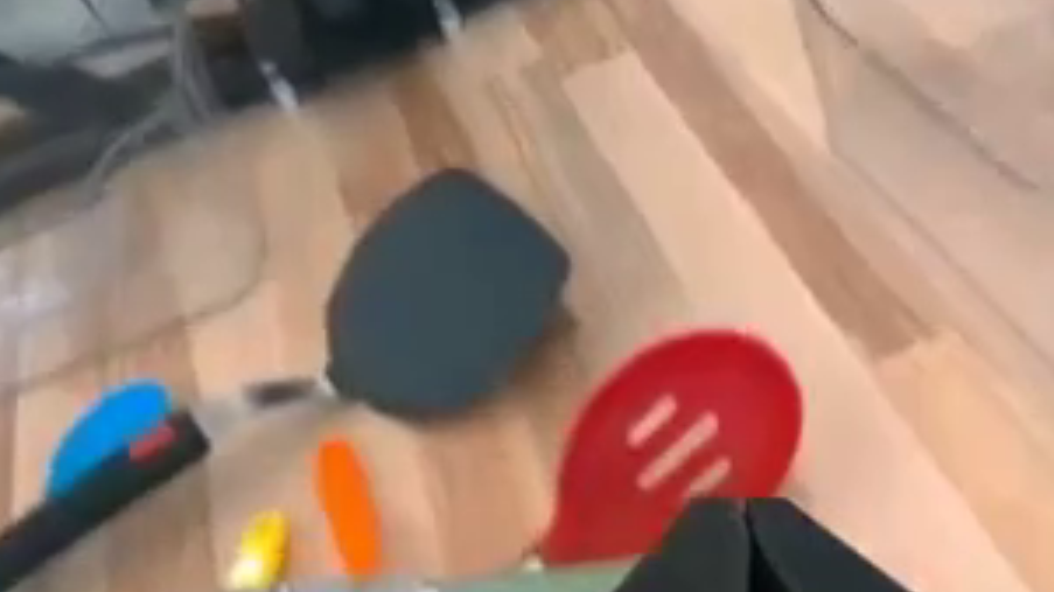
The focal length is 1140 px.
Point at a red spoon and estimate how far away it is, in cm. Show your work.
Location: (688, 429)
Endpoints: (559, 488), (795, 380)
Size in the image = sqrt((795 - 559)^2 + (488 - 380)^2) = 260 px
Physical size ≈ 9.2 cm
Distance from the camera = focal length * physical size / size in the image = 1140 * 9.2 / 260 = 40.3 cm
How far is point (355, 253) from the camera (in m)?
0.53
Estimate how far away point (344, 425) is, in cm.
48.5
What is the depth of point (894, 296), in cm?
46.2
